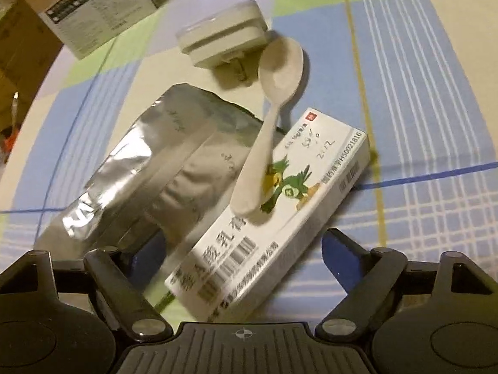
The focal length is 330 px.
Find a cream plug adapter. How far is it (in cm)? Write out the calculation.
Position in the image: (220, 36)
Endpoints: (187, 55), (263, 18)
Size in the image = √((263 - 187)² + (55 - 18)²) = 85 px
Actual size ≈ 5.8 cm
Distance from the camera = focal length · actual size / size in the image = 330 · 5.8 / 85 = 22.5 cm
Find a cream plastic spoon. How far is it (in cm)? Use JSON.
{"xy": [270, 125], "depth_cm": 18.3}
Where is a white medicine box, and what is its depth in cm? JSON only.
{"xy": [274, 216], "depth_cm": 15.0}
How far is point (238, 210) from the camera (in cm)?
15.1
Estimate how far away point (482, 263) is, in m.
0.118
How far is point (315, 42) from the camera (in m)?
0.236
